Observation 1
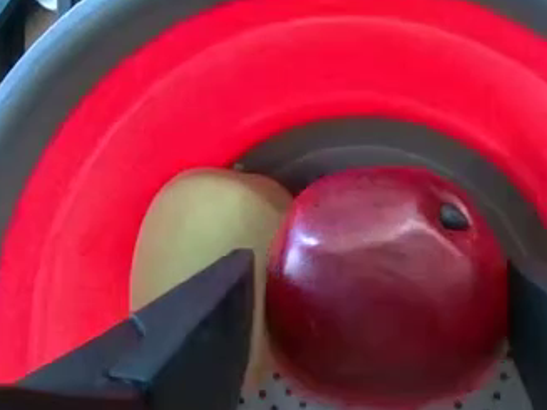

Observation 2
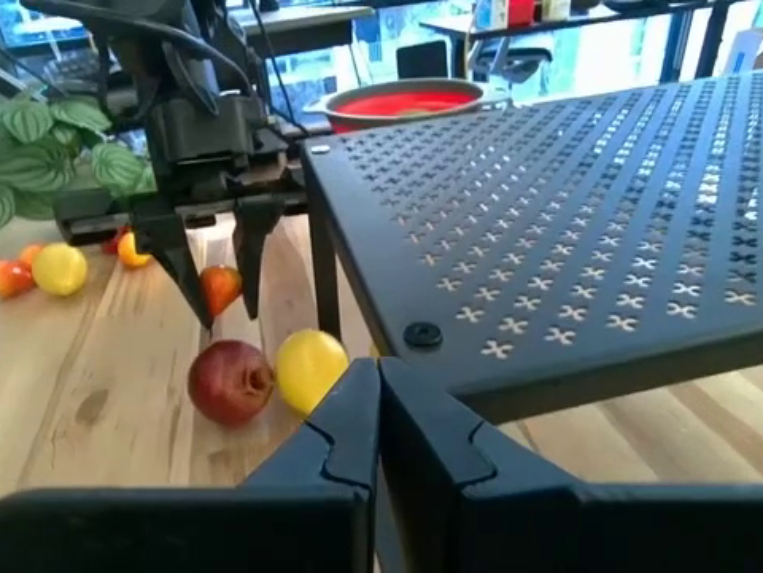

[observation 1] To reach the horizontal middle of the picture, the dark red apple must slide left.
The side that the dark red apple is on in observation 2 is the left.
